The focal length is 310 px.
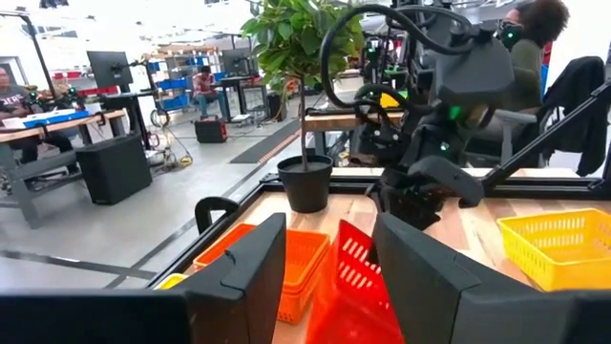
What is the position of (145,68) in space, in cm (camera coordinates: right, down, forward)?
(-213.6, -140.0, 404.4)

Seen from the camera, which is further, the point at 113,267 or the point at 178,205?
the point at 178,205

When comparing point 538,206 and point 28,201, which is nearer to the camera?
point 538,206

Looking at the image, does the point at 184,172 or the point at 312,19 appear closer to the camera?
the point at 312,19

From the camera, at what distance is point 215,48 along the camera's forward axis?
4983 mm

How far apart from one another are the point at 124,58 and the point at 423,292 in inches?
184.10

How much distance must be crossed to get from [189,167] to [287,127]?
1935mm

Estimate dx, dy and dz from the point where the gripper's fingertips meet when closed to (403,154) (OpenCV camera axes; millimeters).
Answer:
(94, -41, 228)

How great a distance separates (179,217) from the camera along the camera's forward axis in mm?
2622

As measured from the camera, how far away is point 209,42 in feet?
16.203

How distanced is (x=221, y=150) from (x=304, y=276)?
4316 mm

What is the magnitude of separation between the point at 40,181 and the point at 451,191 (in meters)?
3.853

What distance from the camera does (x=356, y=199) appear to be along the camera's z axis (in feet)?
2.305

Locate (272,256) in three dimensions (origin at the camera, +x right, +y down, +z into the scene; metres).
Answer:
(-0.009, 0.021, 0.078)

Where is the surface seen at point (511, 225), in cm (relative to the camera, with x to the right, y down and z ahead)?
(31.0, 7.7, 46.7)

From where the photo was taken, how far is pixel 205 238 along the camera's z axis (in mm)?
560

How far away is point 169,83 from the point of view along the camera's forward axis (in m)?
4.706

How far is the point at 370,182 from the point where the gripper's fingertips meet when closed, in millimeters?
666

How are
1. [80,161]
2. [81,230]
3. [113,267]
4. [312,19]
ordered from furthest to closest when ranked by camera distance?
[80,161] > [81,230] > [113,267] > [312,19]

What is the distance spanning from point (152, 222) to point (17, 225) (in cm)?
131.8

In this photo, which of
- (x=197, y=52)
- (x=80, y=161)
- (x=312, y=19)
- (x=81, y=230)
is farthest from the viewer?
(x=197, y=52)

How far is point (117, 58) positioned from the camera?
3.771 meters

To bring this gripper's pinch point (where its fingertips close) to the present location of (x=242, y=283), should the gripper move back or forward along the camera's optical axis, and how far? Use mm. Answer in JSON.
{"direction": "back", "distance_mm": 50}

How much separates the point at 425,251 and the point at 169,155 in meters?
4.346

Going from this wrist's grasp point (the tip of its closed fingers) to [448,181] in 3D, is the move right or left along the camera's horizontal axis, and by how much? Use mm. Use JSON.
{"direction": "right", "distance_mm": 117}

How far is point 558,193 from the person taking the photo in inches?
24.03

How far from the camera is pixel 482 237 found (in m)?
0.517
